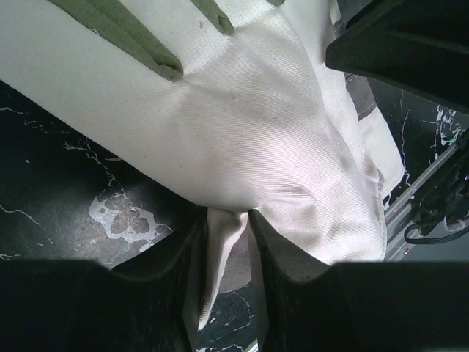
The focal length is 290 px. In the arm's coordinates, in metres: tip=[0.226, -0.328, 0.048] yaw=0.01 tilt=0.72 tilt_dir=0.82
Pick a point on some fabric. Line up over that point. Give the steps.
Fabric: at (256, 130)
Going straight down, the gripper lands at: (198, 191)
Gap right in the image ≈ 0.004 m
Gap up in the image ≈ 0.046 m
Image right, in the arm's axes = (cos(yaw), sin(yaw)) = (cos(0.01), sin(0.01)) = (1.000, 0.010)
Image up, in the arm's axes = (-sin(yaw), cos(yaw)) = (-0.010, 1.000)
Move = gap right * image right + gap up * image up = 0.004 * (1.000, 0.010) + 0.046 * (-0.010, 1.000) = (0.004, 0.046) m
Goal = tip + move = (0.226, -0.328) + (0.004, 0.046) = (0.230, -0.282) m
Distance to move = sqrt(0.004^2 + 0.046^2) = 0.046 m
Lined up to begin with (within 0.02 m)? 0.046 >= 0.02, so no
